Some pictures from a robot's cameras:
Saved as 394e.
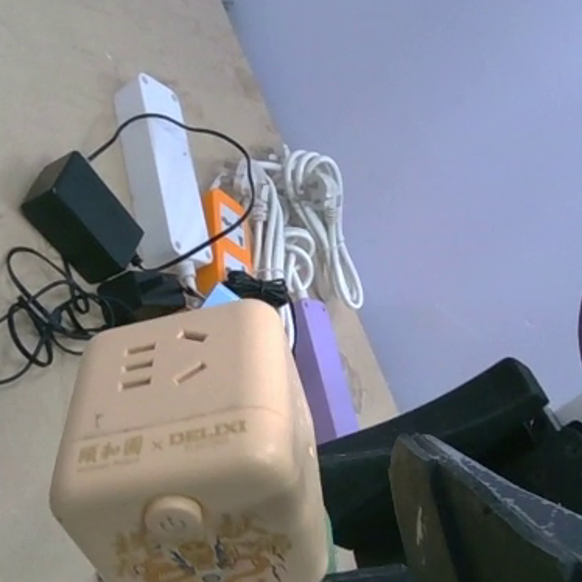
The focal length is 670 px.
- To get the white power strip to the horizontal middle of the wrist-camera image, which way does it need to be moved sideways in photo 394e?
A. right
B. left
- A.
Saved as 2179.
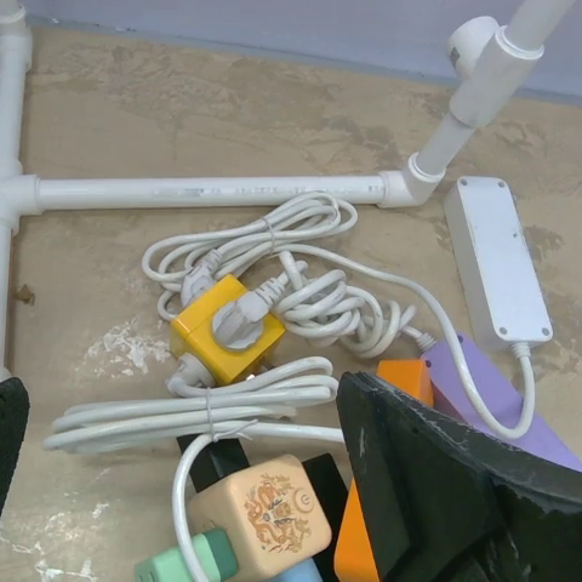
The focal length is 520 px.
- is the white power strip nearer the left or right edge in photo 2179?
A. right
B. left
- A.
